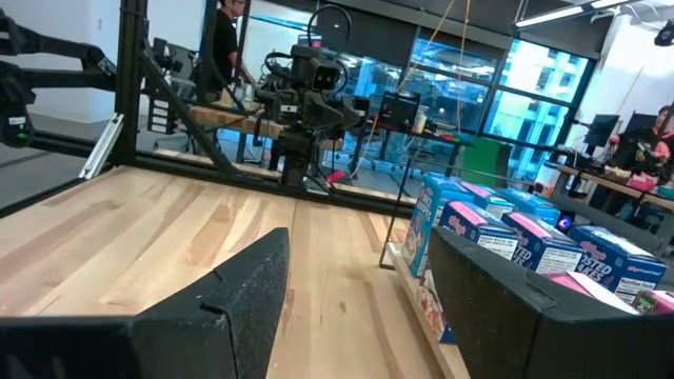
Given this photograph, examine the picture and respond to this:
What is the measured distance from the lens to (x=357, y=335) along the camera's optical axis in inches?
13.97

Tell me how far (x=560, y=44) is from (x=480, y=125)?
1341 mm

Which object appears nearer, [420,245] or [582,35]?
[420,245]

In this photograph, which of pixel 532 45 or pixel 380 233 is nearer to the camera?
pixel 380 233

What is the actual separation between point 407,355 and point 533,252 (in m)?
0.157

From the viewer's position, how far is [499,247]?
0.300 metres

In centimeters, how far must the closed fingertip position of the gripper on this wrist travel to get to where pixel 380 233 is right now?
51.4

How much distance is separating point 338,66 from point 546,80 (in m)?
4.595

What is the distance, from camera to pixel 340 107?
1.892 feet

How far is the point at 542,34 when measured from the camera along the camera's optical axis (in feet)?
13.213

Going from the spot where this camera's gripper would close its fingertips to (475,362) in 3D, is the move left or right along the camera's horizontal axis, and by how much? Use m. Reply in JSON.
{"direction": "right", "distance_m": 0.023}

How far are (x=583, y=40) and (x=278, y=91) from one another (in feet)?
16.173

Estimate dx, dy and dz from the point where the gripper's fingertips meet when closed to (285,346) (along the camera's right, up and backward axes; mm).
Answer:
(-56, -131, -212)

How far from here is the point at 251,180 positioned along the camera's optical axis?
70.2 centimetres

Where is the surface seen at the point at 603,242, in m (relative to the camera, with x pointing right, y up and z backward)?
(0.274, -0.056, -0.344)

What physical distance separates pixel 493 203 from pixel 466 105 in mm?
4077

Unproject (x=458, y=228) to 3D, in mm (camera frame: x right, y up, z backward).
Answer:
(119, -39, -328)

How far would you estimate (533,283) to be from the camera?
6.9cm

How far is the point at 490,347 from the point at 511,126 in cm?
482.5

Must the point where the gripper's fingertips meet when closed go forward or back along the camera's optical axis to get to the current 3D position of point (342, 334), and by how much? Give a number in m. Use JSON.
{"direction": "forward", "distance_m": 0.243}

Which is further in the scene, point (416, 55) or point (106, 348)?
point (416, 55)

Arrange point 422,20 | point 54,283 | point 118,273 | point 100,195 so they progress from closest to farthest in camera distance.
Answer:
point 54,283
point 118,273
point 100,195
point 422,20

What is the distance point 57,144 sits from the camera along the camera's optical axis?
0.708 metres

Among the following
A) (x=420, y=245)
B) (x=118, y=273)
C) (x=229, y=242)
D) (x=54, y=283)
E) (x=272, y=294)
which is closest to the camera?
(x=272, y=294)

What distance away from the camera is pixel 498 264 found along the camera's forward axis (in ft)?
0.257

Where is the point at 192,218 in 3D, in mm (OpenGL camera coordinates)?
(-214, -46, -516)

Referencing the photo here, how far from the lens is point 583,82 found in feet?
13.905
